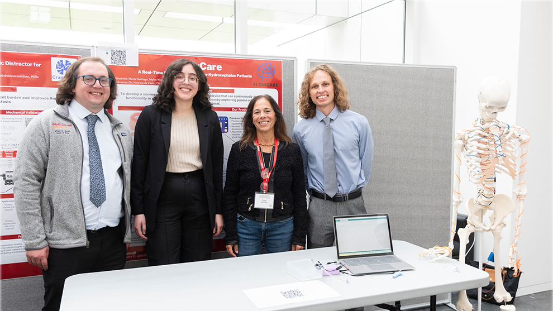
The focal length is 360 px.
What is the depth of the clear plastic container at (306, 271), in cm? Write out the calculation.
Opposite edges: (290, 274), (322, 270)
Actual size ≈ 15.0 cm
Apparent size = √((322 - 290)² + (274 - 270)²) = 32 px
Depth = focal length × actual size / apparent size = 360 × 15.0 / 32 = 168.8 cm
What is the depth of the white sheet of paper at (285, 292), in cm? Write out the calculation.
Opposite edges: (249, 299), (331, 288)
Actual size ≈ 33.9 cm
Apparent size = √((331 - 249)² + (299 - 288)²) = 83 px
Depth = focal length × actual size / apparent size = 360 × 33.9 / 83 = 147.0 cm
